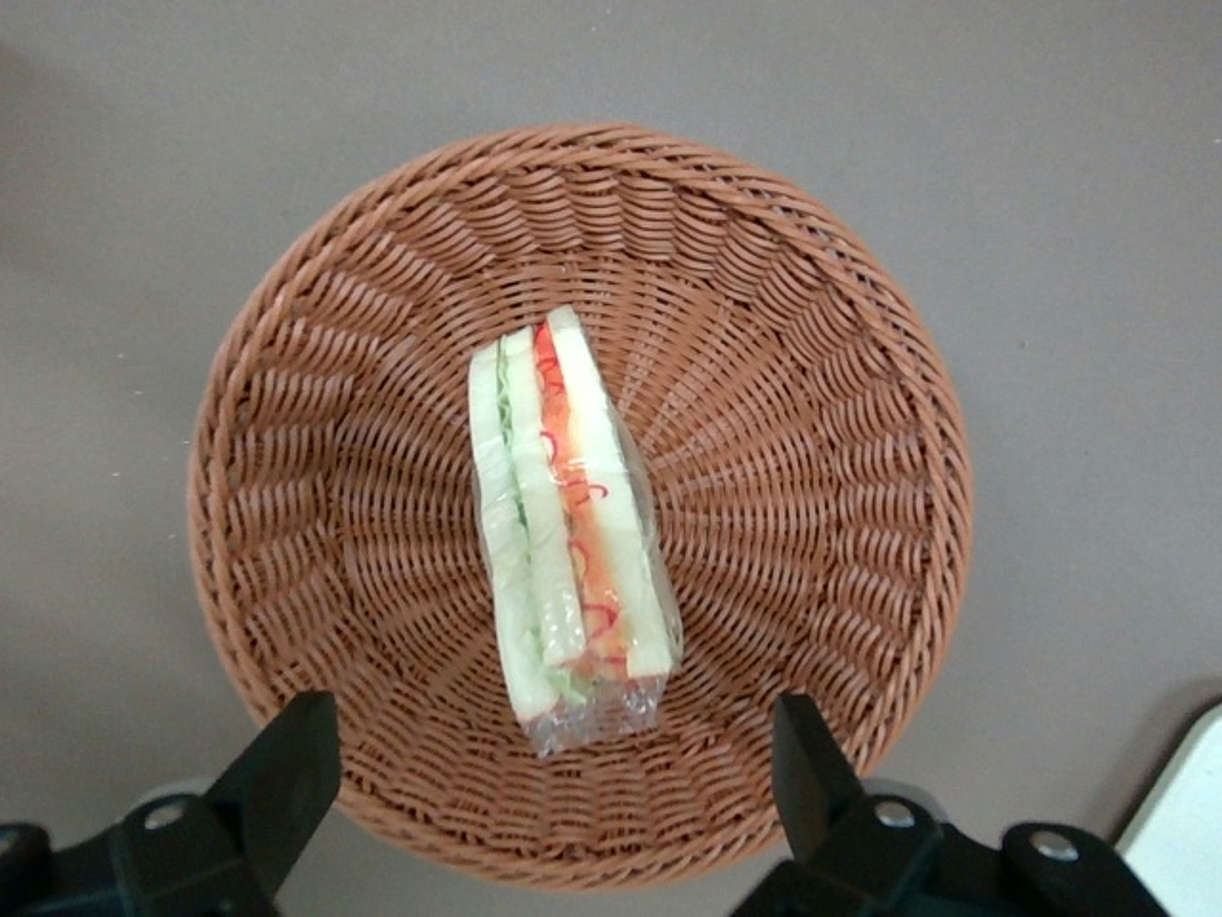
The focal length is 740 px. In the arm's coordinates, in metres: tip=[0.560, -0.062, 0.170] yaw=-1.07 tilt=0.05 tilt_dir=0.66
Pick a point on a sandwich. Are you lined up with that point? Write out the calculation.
Sandwich: at (569, 526)
Where the gripper would land: (572, 642)
Error right in the picture: about -0.001 m
Error up in the picture: about 0.027 m
Picture right, in the arm's axes = (cos(yaw), sin(yaw)) = (cos(-1.07), sin(-1.07)) = (0.480, -0.877)
Picture up, in the arm's axes = (-sin(yaw), cos(yaw)) = (0.877, 0.480)
Move = error right * picture right + error up * picture up = -0.001 * (0.480, -0.877) + 0.027 * (0.877, 0.480) = (0.023, 0.014) m
Target = tip + move = (0.560, -0.062) + (0.023, 0.014) = (0.583, -0.048) m
Distance to move = sqrt(0.023^2 + 0.014^2) = 0.027 m
Lined up (within 0.02 m)? 0.027 >= 0.02, so no
